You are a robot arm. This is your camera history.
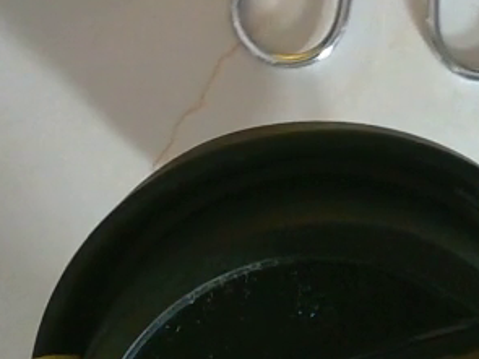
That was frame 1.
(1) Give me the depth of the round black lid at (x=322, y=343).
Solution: Approximately 8.7 cm.
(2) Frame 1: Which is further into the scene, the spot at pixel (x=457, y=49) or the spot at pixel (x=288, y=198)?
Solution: The spot at pixel (x=457, y=49).
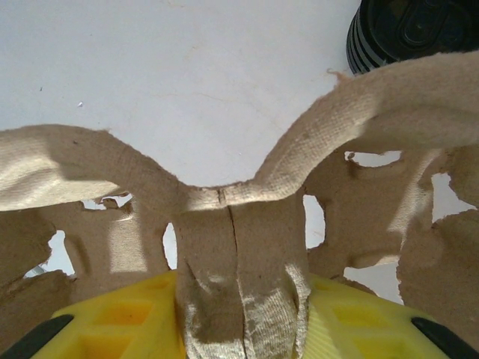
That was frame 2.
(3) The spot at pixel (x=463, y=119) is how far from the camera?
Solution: Approximately 6.8 cm.
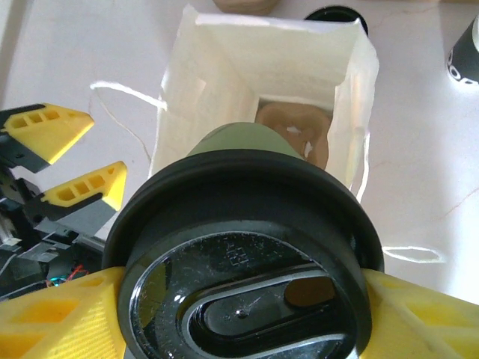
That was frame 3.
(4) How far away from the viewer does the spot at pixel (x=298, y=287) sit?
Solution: Approximately 8.4 cm.
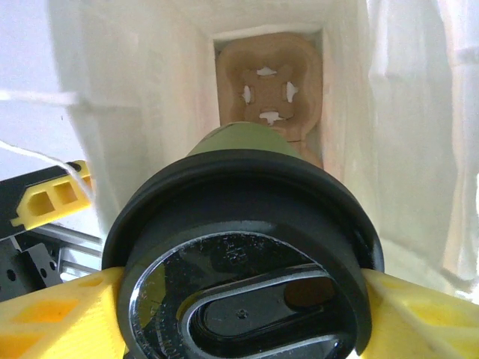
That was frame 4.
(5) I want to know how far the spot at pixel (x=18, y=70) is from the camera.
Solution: Approximately 36.5 cm.
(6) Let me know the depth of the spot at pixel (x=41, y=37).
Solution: Approximately 35.3 cm.
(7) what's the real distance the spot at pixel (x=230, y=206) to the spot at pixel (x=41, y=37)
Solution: Approximately 41.0 cm.
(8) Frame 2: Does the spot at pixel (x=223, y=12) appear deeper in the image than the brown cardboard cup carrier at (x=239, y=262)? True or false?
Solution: True.
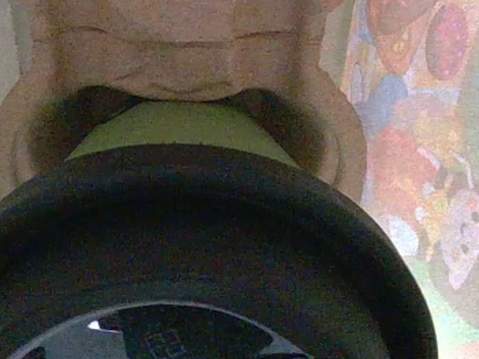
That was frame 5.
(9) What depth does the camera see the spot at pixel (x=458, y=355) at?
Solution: Approximately 11.8 cm.
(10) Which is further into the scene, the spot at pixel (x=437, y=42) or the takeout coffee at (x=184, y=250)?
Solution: The spot at pixel (x=437, y=42).
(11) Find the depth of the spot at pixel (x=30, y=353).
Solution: Approximately 6.8 cm.
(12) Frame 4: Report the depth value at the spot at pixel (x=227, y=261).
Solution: Approximately 7.6 cm.
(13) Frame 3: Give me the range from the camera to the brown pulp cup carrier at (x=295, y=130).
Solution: Approximately 40.2 cm.
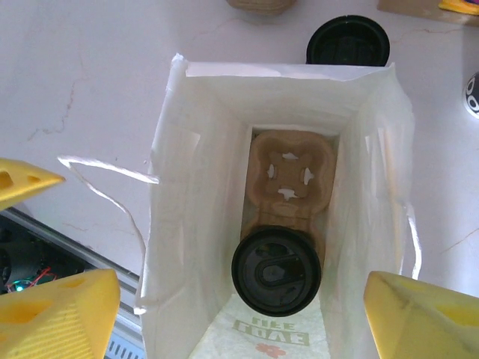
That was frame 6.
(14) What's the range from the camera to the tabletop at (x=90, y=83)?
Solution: Approximately 46.5 cm.
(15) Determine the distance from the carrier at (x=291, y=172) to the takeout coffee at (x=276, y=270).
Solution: Approximately 15.7 cm.
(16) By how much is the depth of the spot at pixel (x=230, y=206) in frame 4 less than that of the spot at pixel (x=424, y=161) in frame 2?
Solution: 2.1 cm.
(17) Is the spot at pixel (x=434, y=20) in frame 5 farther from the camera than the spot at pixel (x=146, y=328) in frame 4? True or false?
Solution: True.
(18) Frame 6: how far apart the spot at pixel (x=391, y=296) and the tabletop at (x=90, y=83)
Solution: Approximately 51.0 cm.
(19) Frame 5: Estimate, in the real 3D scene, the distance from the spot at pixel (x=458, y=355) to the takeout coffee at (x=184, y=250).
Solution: Approximately 7.8 cm.
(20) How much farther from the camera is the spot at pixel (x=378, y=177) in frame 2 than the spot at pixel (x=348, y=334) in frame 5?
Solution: 2.1 cm.
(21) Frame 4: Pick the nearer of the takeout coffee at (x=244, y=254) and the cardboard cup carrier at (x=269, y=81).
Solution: The takeout coffee.
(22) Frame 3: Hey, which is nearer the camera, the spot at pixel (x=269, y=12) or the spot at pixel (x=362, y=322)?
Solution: The spot at pixel (x=362, y=322).
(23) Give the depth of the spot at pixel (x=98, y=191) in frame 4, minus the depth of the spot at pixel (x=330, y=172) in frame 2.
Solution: 3.9 cm.
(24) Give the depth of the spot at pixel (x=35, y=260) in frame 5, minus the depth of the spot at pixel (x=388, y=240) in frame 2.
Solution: -2.8 cm.
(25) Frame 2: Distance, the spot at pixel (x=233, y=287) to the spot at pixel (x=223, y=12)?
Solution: Approximately 27.8 cm.
